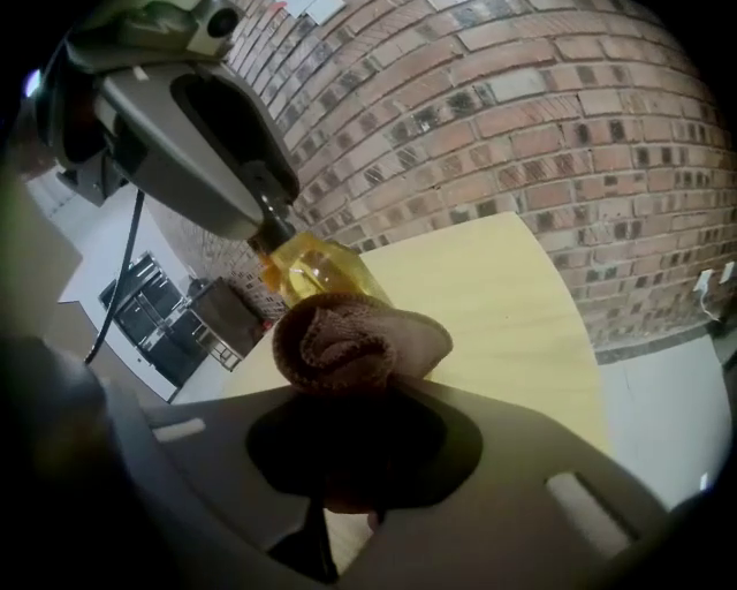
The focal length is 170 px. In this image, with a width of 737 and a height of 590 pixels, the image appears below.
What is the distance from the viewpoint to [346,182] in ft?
1.492

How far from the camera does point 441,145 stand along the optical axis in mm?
301

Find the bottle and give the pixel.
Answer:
(313, 266)

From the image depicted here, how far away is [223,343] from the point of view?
1427 millimetres

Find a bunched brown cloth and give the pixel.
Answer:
(352, 340)

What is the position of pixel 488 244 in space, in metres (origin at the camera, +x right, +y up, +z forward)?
(0.213, 0.077, 0.267)

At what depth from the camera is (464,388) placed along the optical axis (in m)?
0.126

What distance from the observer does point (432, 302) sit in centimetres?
23.4

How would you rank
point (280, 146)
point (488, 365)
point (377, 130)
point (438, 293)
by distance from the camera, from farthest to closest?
point (377, 130)
point (438, 293)
point (488, 365)
point (280, 146)

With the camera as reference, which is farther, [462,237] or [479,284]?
[462,237]

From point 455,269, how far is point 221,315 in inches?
76.90

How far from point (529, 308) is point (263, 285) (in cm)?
146.0

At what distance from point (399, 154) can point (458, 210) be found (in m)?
0.197

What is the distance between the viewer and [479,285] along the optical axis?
21.0cm

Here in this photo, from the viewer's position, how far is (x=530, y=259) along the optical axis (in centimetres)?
18.9

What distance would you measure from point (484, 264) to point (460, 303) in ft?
0.291

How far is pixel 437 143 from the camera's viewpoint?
302 mm

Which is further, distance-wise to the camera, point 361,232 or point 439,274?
point 361,232

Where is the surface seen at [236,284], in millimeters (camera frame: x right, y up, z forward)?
(-1392, 45, 1578)
